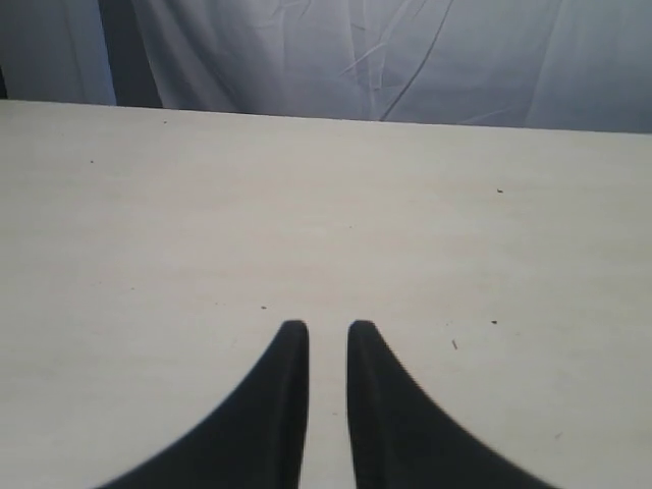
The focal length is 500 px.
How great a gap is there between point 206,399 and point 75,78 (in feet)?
2.993

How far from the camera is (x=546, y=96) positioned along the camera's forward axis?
0.802 metres

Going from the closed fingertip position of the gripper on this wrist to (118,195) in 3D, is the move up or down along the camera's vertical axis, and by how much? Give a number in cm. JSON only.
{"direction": "up", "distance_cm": 5.8}

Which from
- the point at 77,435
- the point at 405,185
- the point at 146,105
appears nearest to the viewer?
the point at 77,435

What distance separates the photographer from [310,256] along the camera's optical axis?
426 millimetres

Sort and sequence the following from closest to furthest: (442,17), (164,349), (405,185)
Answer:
(164,349) < (405,185) < (442,17)

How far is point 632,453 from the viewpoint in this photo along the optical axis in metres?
0.289

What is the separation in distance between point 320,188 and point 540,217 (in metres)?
0.222

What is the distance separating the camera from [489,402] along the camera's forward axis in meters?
0.314

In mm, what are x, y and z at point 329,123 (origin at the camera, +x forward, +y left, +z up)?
(667, -7, 130)

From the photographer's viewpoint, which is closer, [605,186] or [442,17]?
[605,186]

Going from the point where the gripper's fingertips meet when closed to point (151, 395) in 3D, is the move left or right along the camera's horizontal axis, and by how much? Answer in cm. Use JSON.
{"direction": "left", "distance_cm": 10.6}

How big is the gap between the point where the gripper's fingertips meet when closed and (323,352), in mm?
227

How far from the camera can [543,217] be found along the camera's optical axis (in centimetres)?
50.2

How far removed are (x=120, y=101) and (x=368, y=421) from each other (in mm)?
1076

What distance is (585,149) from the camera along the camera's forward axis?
646mm

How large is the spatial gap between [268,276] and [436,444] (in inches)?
13.34

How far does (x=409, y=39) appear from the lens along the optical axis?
764 mm

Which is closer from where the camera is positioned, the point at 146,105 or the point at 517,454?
the point at 517,454

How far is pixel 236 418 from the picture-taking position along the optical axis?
0.076m

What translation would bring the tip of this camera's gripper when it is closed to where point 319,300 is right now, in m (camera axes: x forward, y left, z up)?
(0.263, 0.006, -0.028)

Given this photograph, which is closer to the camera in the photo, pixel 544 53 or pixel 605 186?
pixel 605 186

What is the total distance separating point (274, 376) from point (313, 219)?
386 millimetres

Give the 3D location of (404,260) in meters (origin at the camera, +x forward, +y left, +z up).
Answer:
(0.430, -0.069, -0.033)

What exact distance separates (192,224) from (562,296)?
1.049 ft

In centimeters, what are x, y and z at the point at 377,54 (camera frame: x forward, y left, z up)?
(78.1, -8.2, 25.9)

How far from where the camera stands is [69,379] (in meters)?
0.312
